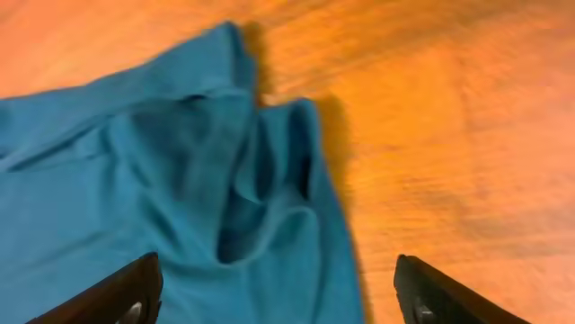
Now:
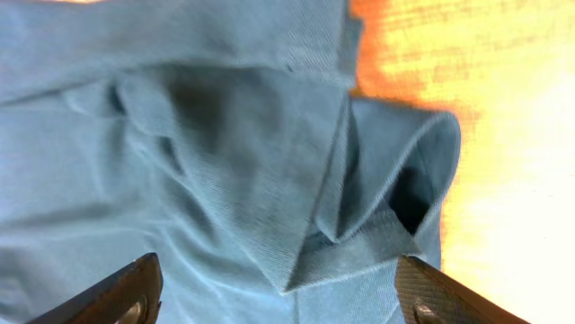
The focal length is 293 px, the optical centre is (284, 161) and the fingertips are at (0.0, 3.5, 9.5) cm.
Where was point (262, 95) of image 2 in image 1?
[198, 116]
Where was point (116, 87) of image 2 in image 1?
[107, 129]
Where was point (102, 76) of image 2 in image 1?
[99, 122]
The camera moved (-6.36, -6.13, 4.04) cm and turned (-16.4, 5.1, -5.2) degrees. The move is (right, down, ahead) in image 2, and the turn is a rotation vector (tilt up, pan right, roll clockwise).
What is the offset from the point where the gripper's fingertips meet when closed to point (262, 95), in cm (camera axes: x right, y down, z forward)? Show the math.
Match in image 1: (198, 116)
Lens distortion: small
Without the rotation = (198, 116) rotated by (16.4, -5.1, 5.2) degrees = (168, 10)
Parallax in x = 168 - 262 = -94 px
Pixels from centre = 168 - 284 = -116 px
Depth = (focal length * move right - pixels from centre * move ahead) / parallax = (293 * (-6.36) - (-116) * 4.04) / (-94) = (-1863.48 - (-468.64)) / (-94) = -1394.84 / (-94) = 14.8 cm
Right of the camera = (x - centre x) * depth / focal length = (262 - 284) * 14.8 / 293 = -1.1 cm
Down from the camera = (y - centre y) * depth / focal length = (95 - 161) * 14.8 / 293 = -3.3 cm
From the fingertips = (right, down, depth) - fingertips = (-1.1, -3.3, 14.8) - (0.0, 3.5, 9.5) = (-1.1, -6.8, 5.3) cm
Is that point where the fingertips would close? no
